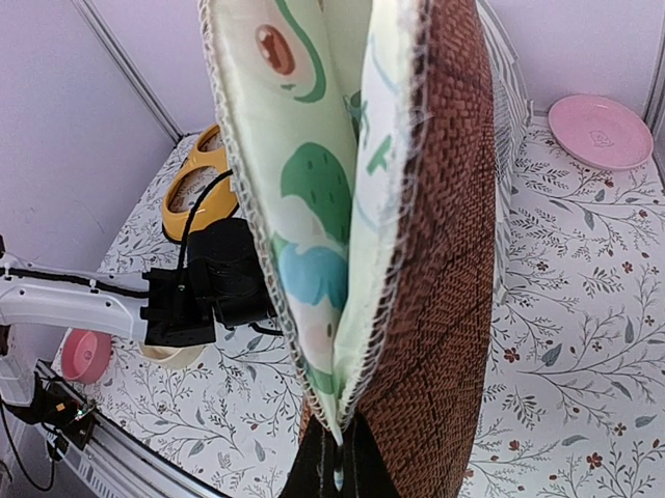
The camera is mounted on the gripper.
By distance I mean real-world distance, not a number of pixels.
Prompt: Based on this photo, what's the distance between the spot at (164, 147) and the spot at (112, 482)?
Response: 88.0 cm.

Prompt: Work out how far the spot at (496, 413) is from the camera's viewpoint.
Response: 33.0 cm.

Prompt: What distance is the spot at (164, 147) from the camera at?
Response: 94.7 cm.

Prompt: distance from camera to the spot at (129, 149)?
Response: 83.4 cm.

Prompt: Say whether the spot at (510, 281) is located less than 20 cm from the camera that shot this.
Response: No.

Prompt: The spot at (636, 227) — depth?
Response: 37.8 cm.

